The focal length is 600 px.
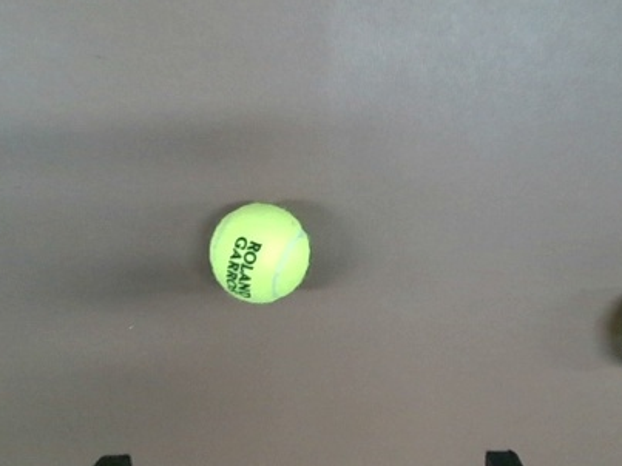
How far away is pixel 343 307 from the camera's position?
18.13 inches

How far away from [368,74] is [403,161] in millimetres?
66

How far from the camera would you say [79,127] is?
0.436 metres

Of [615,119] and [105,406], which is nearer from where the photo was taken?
[615,119]

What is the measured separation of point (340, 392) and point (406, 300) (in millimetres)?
94

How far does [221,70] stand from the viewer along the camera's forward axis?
1.382ft

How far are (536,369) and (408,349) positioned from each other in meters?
0.105

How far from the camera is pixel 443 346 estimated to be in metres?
0.465

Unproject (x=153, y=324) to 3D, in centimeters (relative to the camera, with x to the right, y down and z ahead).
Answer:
(-12.1, 7.2, 47.0)

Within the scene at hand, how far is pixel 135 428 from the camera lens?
494mm

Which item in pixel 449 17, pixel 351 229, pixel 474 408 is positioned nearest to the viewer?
pixel 449 17

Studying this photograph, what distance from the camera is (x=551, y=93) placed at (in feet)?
1.356

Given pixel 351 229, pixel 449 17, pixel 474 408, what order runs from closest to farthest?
1. pixel 449 17
2. pixel 351 229
3. pixel 474 408

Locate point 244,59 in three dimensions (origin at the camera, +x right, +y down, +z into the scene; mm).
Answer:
(-45, -120, 419)

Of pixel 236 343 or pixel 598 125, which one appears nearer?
pixel 598 125

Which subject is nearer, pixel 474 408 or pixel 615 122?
pixel 615 122

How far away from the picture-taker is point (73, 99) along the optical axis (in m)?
0.431

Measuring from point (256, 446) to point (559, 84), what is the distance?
1.203 feet

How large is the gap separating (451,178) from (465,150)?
0.022 meters

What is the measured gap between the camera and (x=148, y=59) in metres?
0.422

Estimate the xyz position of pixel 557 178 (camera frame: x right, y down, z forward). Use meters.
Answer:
(0.181, -0.040, 0.428)

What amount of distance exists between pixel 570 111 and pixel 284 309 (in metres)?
0.256

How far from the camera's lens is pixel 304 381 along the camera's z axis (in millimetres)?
477
